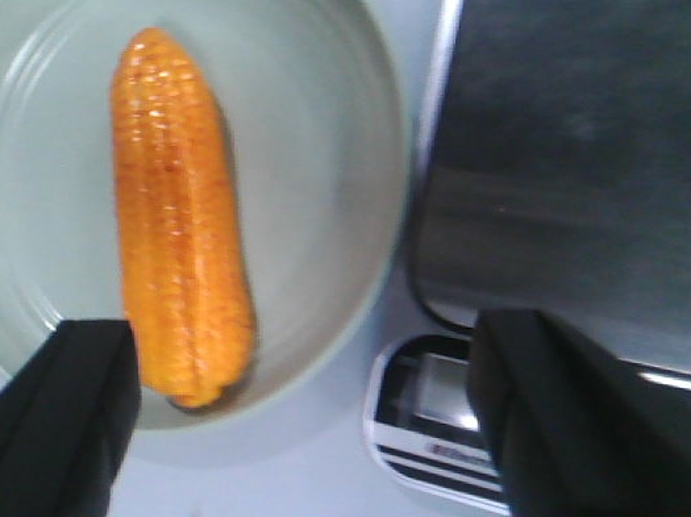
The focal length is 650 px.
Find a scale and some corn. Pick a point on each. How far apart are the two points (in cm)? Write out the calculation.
Scale: at (565, 194), depth: about 18.9 cm
Corn: at (184, 290), depth: about 21.9 cm
Offset across the image: about 12.0 cm
Depth offset = 21.9 - 18.9 = 3.0 cm
Straight-line distance = sqrt(offset across the image^2 + depth offset^2) = sqrt(12.0^2 + 3.0^2) = 12.4 cm
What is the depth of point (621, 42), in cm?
18.6
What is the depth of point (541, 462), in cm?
9.0
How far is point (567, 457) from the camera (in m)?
0.086
